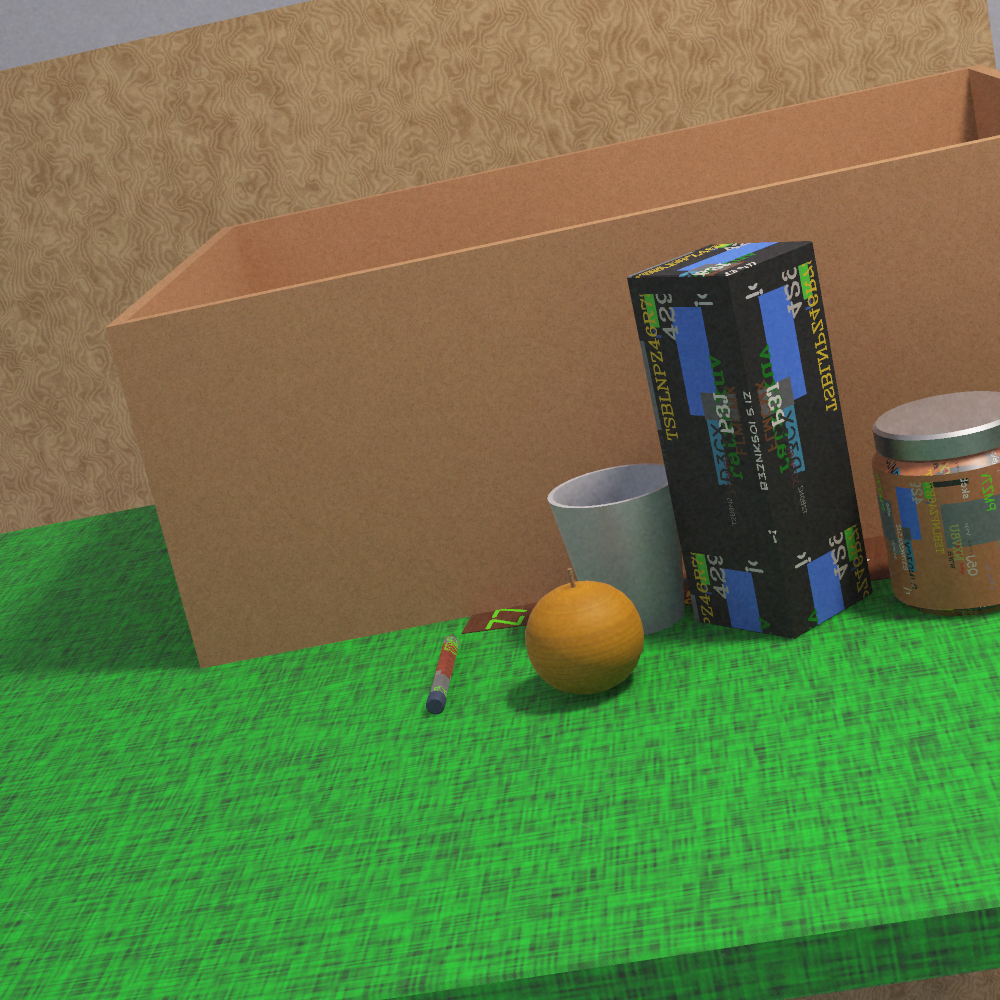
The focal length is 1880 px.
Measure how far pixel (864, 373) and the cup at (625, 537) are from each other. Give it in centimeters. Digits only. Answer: 18.6
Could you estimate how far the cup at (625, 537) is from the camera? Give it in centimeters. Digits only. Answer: 103.5
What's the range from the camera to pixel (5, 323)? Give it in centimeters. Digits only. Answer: 179.8
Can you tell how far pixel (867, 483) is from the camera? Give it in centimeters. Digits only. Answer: 112.3
